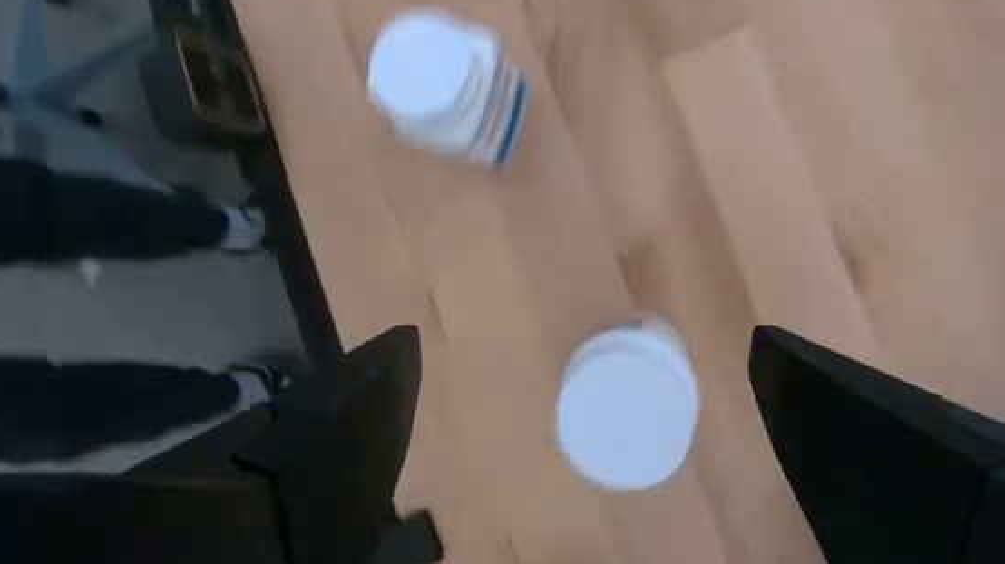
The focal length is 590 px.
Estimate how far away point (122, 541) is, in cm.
3.9
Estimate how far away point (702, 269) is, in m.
0.269
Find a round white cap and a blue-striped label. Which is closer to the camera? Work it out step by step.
Round white cap: at (630, 407), depth: about 18.2 cm
Blue-striped label: at (503, 113), depth: about 25.7 cm
Comparison: 18.2 < 25.7
Closer: round white cap
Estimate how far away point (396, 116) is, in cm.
21.2
